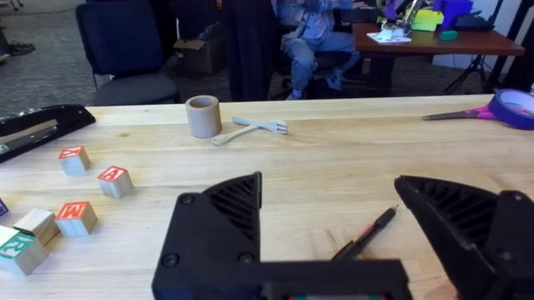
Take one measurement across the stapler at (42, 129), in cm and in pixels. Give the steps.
True span ≈ 6.3 cm
Edges: (33, 108), (48, 142)
Apparent span = √((48 - 33)² + (142 - 108)²) = 37 px
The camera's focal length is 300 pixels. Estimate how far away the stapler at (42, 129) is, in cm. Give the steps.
Depth = focal length · true span / apparent span = 300 · 6.3 / 37 = 51.1 cm
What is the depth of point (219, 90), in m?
2.518
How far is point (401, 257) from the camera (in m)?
0.328
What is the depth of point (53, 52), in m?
3.276
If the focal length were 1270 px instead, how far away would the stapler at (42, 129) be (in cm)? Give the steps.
Depth = focal length · true span / apparent span = 1270 · 6.3 / 37 = 216.2 cm
